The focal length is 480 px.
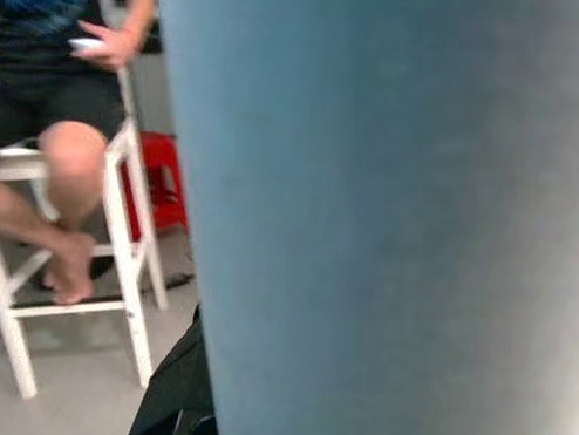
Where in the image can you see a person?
(41, 97)

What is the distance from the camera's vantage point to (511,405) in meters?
0.052

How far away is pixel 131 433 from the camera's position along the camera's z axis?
2.53 inches

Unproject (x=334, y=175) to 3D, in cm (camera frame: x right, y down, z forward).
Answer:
(0.4, -0.4, 4.2)

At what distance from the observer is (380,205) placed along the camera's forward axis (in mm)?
43

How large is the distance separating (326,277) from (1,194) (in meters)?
1.067

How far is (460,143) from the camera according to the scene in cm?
4.0

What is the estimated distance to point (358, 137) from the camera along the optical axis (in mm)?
41

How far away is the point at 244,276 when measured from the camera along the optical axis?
0.167 ft

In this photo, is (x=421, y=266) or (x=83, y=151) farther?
(x=83, y=151)

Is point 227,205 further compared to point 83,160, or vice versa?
point 83,160

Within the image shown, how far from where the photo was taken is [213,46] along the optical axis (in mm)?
42

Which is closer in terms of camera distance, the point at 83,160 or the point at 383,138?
the point at 383,138

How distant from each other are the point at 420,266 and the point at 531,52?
0.021 m

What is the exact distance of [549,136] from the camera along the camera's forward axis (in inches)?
1.54

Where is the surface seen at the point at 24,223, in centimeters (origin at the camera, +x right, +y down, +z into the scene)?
(-54.1, 1.2, 99.2)

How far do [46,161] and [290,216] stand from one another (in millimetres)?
1008

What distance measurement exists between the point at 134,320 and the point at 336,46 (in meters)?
1.192
